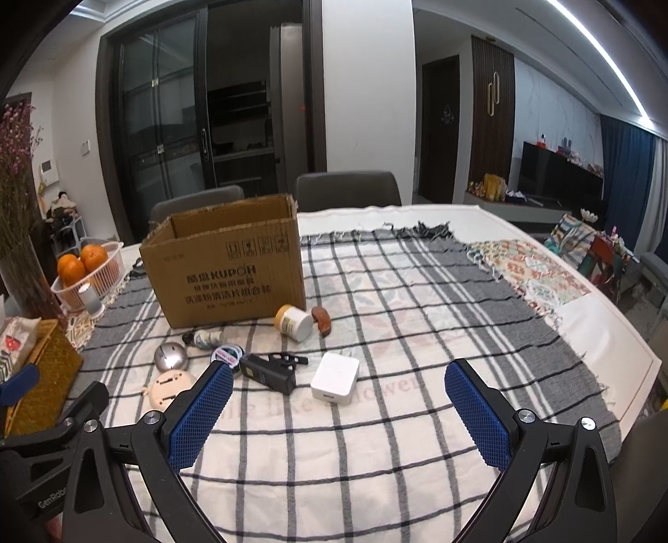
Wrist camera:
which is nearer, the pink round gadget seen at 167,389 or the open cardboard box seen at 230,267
pink round gadget
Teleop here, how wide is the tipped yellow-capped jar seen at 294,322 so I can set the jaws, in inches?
2.1
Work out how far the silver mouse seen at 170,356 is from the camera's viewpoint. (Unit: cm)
28.2
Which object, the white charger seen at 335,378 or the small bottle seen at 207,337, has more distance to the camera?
small bottle
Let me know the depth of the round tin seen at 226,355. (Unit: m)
0.301
